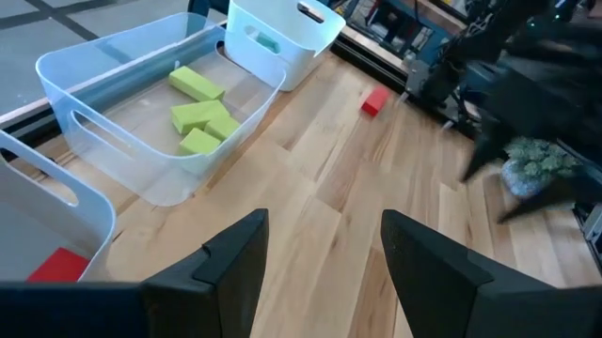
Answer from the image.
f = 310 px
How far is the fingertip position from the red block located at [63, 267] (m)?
0.194

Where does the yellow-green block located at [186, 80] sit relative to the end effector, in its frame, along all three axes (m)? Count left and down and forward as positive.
+0.150, -0.034, +0.280

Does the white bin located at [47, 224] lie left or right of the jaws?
left

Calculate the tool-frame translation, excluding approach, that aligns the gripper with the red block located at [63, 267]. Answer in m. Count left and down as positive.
+0.168, +0.071

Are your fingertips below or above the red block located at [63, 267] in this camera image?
above

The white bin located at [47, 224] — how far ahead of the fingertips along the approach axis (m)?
0.096

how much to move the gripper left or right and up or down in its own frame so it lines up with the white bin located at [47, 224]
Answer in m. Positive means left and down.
+0.197, +0.056

